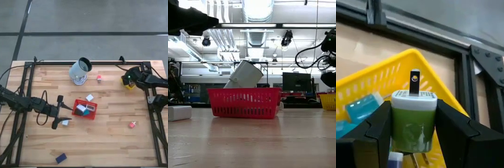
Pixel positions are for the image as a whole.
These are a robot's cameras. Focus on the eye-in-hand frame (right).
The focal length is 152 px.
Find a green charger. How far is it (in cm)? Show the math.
Position in the image: (413, 122)
Opposite edges: (392, 108), (435, 113)
Span in the image = sqrt((435 - 392)^2 + (113 - 108)^2) = 43 px
True span: about 2.6 cm
Depth = focal length * true span / span in the image = 152 * 2.6 / 43 = 9.2 cm
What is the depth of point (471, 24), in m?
1.880
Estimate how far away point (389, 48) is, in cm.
21.3
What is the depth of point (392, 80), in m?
0.160
